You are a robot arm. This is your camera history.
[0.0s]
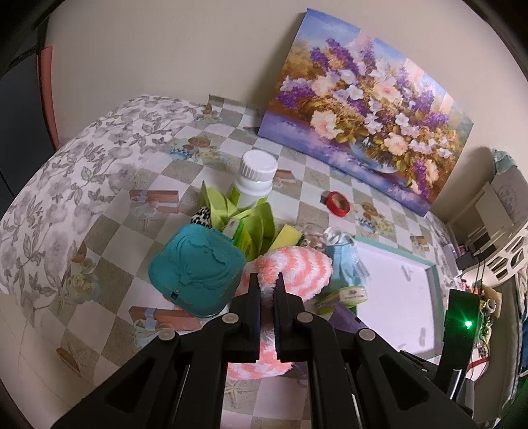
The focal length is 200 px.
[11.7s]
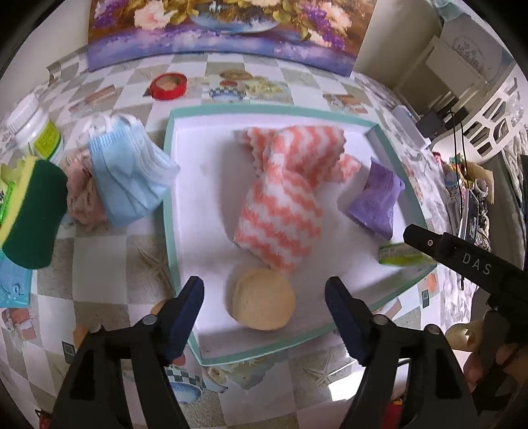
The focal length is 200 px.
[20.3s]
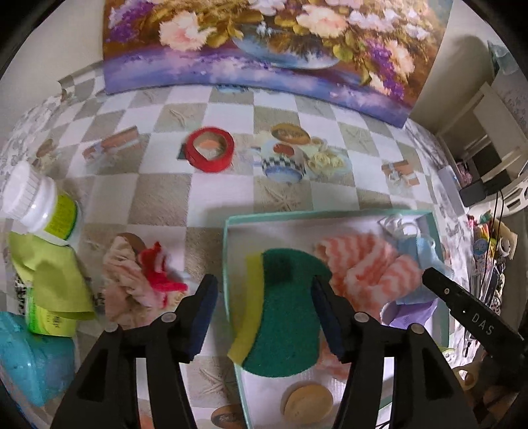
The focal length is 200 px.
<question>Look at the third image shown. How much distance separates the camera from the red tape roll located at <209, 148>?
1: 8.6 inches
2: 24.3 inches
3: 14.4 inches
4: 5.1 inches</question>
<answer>1</answer>
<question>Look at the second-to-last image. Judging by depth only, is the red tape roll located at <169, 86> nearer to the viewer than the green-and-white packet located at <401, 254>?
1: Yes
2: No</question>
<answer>2</answer>
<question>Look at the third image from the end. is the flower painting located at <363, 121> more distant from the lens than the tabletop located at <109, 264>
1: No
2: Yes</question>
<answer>2</answer>
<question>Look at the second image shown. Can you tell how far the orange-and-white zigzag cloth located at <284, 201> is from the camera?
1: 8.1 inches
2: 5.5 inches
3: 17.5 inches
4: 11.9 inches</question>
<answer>2</answer>
